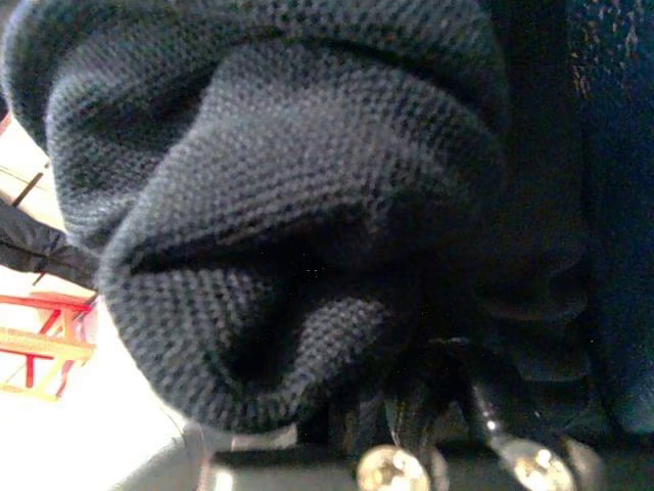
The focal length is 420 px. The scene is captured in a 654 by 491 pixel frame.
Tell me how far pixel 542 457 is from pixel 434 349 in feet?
0.071

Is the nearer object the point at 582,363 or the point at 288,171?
the point at 288,171

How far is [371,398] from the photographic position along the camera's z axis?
0.065 m

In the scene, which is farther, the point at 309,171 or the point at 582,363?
the point at 582,363

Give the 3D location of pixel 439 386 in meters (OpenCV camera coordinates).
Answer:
(0.019, 0.024, 0.069)

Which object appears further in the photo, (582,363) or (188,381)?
(582,363)

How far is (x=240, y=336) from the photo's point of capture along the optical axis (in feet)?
0.173

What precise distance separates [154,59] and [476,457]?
71mm

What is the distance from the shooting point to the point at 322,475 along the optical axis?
0.058 meters

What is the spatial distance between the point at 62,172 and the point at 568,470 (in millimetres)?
86

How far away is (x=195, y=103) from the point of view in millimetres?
55

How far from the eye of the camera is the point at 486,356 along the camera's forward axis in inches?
2.65

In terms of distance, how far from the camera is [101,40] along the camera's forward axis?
0.172 feet

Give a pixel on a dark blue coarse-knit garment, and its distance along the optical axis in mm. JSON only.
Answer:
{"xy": [275, 204], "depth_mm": 49}

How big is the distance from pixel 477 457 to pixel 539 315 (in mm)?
41

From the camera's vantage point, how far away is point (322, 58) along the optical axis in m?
0.050

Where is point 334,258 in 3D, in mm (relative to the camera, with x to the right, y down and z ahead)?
(1, 2, 54)

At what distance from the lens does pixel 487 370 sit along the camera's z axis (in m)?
0.065
